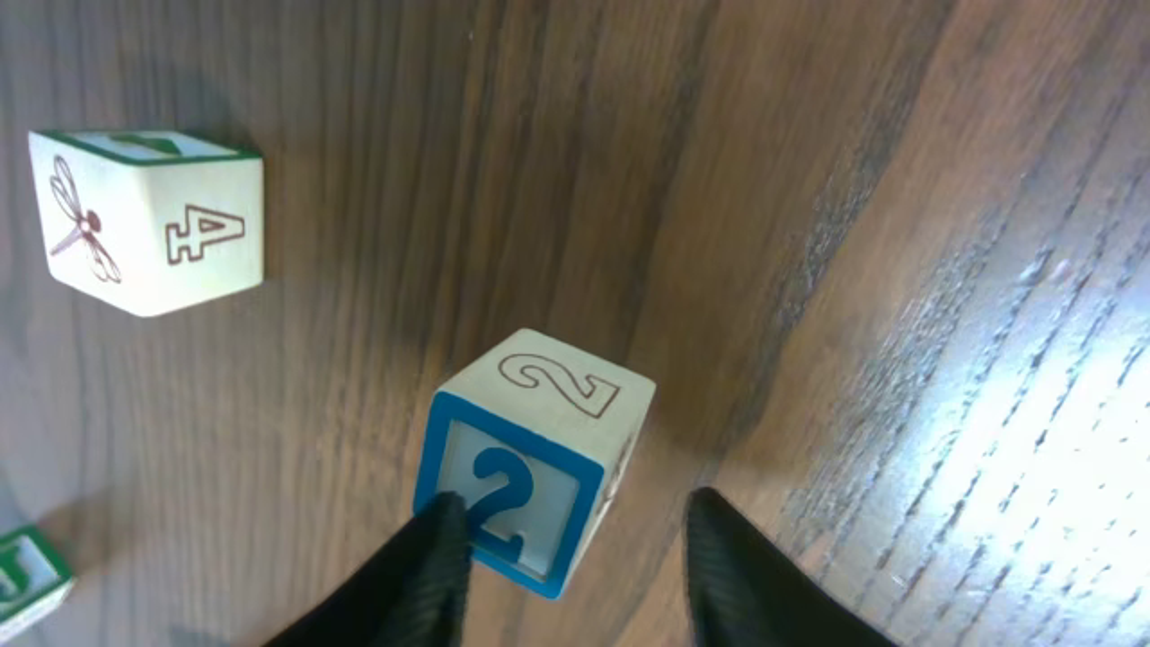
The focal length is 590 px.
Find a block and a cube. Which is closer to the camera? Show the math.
Block: at (536, 416), depth ≈ 8.9 cm
Cube: at (38, 577), depth ≈ 22.6 cm
Depths: 8.9 < 22.6
Closer: block
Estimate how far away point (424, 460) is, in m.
0.094
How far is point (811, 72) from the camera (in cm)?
8.5
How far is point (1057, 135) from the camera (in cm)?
7.6
